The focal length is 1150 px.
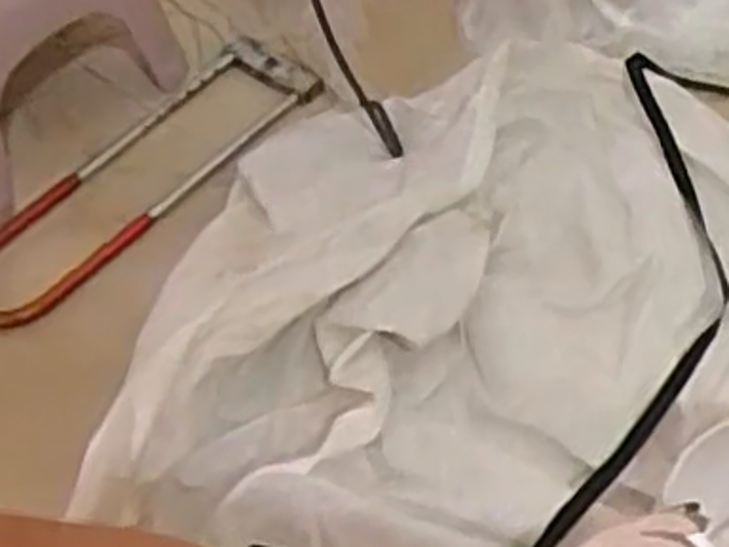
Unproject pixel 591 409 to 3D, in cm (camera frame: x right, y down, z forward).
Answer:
(17.5, 10.4, 88.4)

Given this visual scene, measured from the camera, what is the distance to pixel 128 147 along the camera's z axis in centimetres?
110.9

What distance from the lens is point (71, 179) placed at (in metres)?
1.09

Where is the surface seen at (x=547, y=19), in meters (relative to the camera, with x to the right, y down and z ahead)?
(0.182, -0.251, 1.117)

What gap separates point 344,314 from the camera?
89.9cm

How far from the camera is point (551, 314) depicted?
94.2cm

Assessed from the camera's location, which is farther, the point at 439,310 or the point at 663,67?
the point at 663,67

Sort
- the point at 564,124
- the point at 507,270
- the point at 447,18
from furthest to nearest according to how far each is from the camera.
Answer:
the point at 447,18 → the point at 564,124 → the point at 507,270

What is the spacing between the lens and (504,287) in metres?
0.96

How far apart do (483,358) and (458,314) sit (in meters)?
0.04

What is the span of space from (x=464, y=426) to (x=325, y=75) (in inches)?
16.64

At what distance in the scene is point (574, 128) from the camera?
3.563 feet

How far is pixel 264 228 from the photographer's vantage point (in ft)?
3.20

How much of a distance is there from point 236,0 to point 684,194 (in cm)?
51.6

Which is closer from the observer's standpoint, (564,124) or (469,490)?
(469,490)

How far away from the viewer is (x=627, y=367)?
903 mm

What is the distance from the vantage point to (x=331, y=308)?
901mm

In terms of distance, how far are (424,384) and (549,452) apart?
110mm

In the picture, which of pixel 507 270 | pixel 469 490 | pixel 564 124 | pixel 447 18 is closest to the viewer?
pixel 469 490

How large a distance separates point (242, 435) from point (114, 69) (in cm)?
46.7

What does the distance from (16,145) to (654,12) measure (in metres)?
0.66

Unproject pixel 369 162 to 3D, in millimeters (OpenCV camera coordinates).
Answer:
(5, -105, 1078)

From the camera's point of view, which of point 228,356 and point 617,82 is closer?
point 228,356
